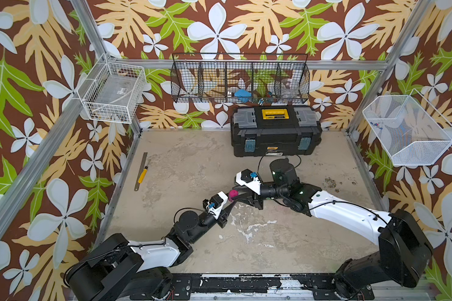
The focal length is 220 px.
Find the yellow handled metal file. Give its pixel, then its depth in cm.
(144, 169), 105.5 cm
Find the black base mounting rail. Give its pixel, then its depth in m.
(322, 286), 0.757 m
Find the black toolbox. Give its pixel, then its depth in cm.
(256, 130), 98.6 cm
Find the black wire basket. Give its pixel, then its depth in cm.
(227, 78), 98.6 cm
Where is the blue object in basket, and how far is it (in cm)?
(244, 95), 95.9 cm
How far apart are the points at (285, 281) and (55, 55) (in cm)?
105.1
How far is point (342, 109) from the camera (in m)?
1.172
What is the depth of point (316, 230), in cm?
88.8
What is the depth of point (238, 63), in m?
0.934
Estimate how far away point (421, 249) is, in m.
0.456
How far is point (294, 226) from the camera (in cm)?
89.7
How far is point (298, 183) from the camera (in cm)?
66.3
